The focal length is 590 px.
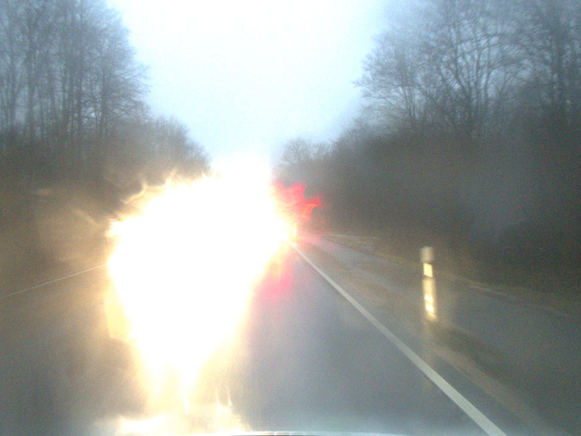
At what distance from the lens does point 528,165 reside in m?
23.7

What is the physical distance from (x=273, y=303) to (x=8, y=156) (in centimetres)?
1733

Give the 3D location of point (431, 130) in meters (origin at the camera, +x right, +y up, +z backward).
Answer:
(8.13, 4.81, -34.11)

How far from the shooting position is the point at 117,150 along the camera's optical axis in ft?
130

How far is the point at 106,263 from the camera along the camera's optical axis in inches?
806

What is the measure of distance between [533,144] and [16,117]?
25.5 meters

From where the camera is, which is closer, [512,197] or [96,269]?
[96,269]

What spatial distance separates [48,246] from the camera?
28.1 metres

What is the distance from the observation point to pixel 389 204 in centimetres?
4385

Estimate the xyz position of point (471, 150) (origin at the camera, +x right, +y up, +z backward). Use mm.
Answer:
(10470, 3741, -34209)

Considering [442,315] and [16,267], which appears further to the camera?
[16,267]

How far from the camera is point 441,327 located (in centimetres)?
854

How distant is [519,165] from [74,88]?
22626 mm

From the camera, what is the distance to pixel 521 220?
29.1m

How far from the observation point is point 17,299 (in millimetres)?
11543

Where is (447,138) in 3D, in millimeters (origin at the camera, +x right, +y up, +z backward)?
(9032, 4367, -34029)

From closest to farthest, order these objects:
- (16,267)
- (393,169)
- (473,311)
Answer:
(473,311) < (16,267) < (393,169)

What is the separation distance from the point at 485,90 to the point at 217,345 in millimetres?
29717

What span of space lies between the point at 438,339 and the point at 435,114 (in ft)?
91.8

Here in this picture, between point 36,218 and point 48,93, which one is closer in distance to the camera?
point 48,93

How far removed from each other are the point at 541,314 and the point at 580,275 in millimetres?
12968

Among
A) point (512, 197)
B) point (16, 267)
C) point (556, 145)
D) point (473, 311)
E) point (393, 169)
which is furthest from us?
point (393, 169)

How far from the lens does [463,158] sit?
3418 centimetres
